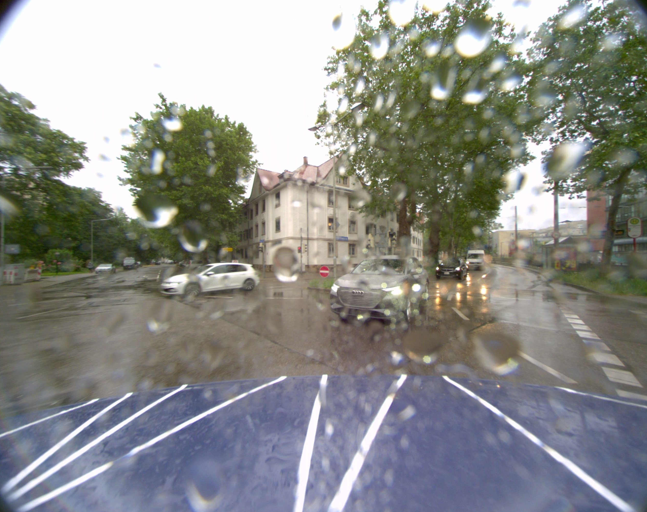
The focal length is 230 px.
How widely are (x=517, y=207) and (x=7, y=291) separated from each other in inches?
2339

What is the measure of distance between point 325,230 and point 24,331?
76.3 ft

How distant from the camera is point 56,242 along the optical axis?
45.3 meters

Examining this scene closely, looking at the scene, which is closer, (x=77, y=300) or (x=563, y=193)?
(x=77, y=300)

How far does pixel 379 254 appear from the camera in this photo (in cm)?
3396

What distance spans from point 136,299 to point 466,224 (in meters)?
41.9

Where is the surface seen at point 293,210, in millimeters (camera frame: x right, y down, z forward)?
(-3244, -4940, 25344)

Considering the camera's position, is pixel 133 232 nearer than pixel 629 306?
No

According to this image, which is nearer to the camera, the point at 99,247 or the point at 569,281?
the point at 569,281

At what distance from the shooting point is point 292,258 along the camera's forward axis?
25215 millimetres

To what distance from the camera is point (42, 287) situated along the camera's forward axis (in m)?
17.1

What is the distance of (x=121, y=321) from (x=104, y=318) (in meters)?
0.82

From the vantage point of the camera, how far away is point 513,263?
41.1 m

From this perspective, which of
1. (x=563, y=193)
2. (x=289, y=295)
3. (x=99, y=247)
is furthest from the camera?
(x=99, y=247)

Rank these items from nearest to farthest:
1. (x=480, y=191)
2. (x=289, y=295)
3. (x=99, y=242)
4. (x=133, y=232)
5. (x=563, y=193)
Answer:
(x=563, y=193) → (x=480, y=191) → (x=289, y=295) → (x=99, y=242) → (x=133, y=232)

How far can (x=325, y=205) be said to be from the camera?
27.3 meters

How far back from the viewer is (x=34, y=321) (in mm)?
7136

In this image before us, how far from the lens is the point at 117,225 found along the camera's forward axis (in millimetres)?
58056

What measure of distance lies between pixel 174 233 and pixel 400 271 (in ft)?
136

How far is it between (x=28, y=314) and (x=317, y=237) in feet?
69.6

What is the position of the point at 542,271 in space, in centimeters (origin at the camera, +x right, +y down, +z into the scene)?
(2197, 159, 2327)

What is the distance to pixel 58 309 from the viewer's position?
8.81 m

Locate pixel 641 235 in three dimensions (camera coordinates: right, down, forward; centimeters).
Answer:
(1742, -114, 1267)
